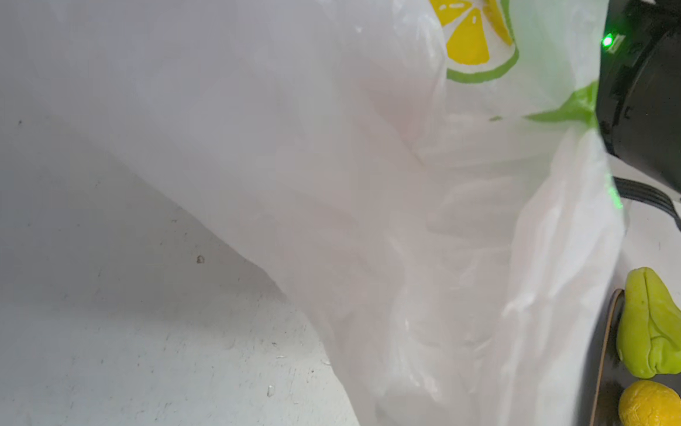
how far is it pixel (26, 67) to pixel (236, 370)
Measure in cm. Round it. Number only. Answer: 14
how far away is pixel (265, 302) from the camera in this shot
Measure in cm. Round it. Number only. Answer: 21
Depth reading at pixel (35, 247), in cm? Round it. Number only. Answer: 18
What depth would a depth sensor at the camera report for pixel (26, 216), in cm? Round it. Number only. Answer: 18
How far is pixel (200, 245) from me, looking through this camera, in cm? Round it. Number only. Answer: 20
